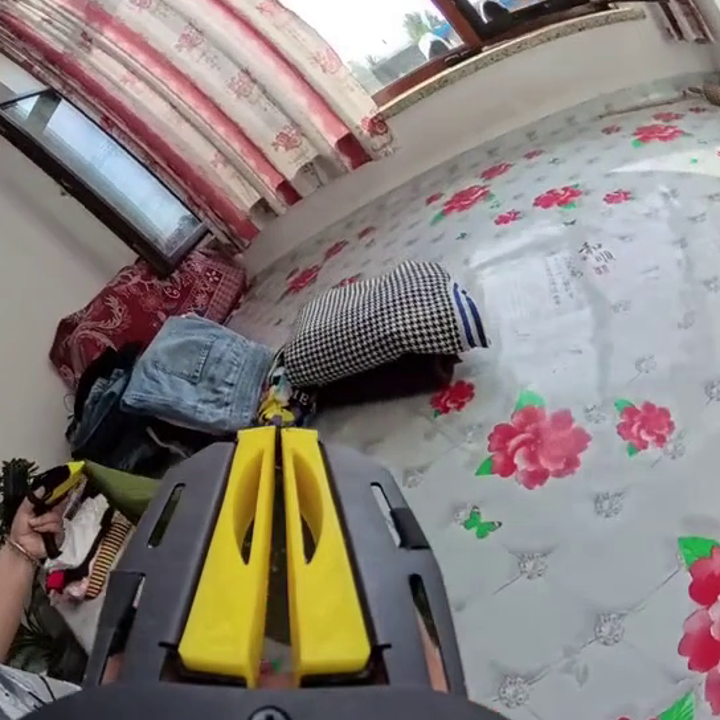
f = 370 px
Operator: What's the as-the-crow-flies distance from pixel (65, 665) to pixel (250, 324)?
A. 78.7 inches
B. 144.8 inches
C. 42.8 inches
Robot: A
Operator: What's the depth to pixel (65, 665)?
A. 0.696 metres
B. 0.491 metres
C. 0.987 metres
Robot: C
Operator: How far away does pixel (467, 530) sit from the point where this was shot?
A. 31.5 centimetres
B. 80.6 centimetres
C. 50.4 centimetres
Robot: C
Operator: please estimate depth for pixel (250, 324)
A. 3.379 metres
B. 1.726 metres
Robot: B
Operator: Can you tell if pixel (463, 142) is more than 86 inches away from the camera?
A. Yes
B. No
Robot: B
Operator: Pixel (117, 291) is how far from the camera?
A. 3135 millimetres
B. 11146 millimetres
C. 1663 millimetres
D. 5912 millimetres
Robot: C
